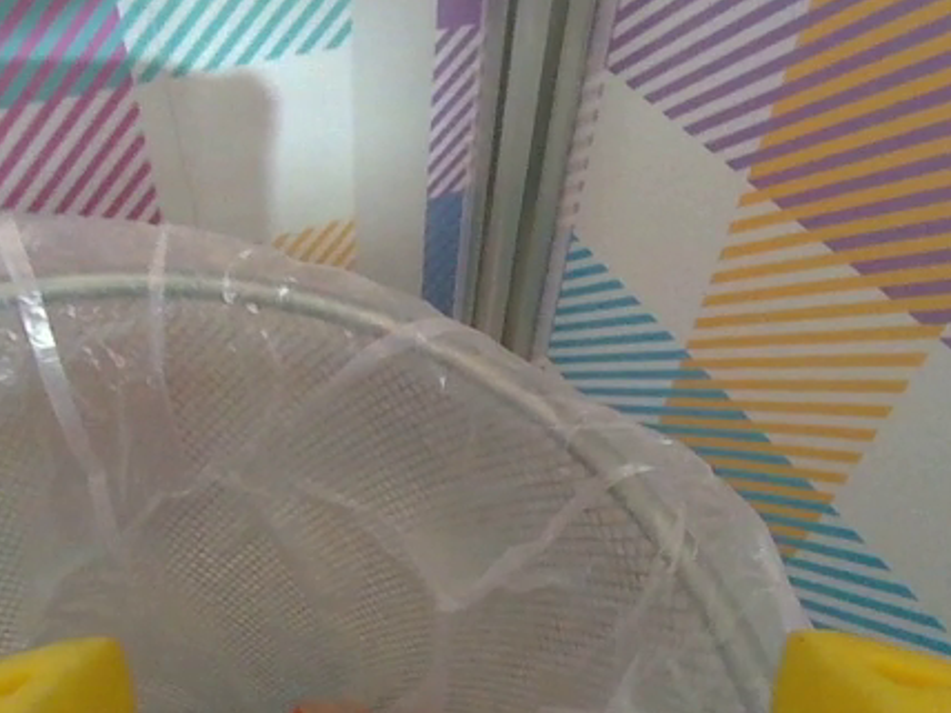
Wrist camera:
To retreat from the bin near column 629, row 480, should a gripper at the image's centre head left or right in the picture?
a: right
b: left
b
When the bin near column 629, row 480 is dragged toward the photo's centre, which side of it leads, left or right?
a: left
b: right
a
